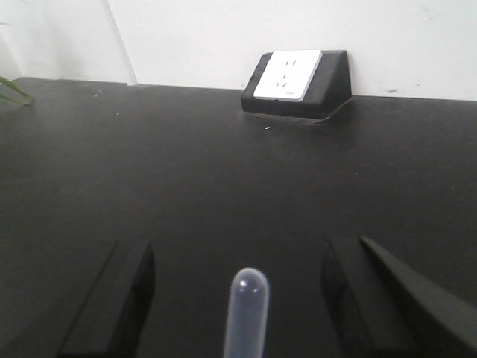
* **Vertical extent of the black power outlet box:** 6.7 cm
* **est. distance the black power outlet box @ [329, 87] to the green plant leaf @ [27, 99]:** 88.8 cm
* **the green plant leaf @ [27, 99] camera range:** 103.4 cm
